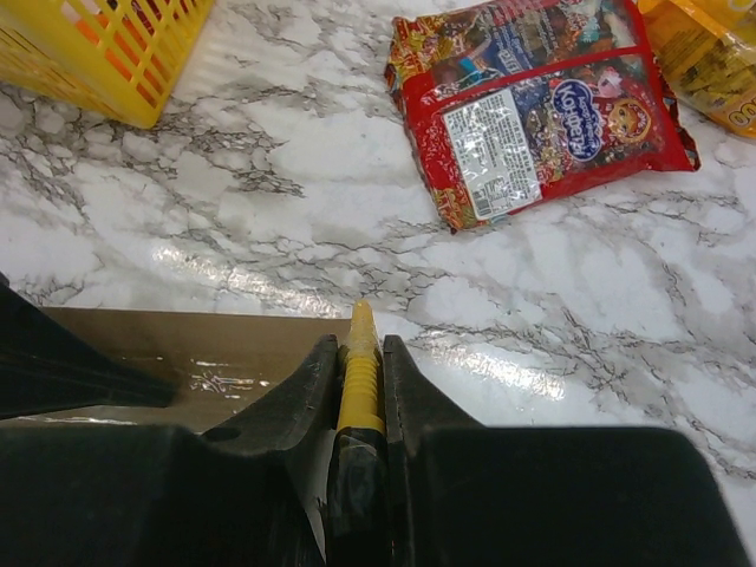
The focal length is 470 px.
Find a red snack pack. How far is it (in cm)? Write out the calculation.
Location: (532, 100)
Opposite edges: (408, 130), (654, 66)
Size in pixels = √((654 - 408)² + (130 - 66)²) = 254 px
Real size ≈ 22.1 cm
Distance from the camera = focal length · real size / size in pixels = 470 · 22.1 / 254 = 40.9 cm
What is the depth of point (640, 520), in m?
0.03
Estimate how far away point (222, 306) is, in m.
0.41
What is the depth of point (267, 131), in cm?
44.3
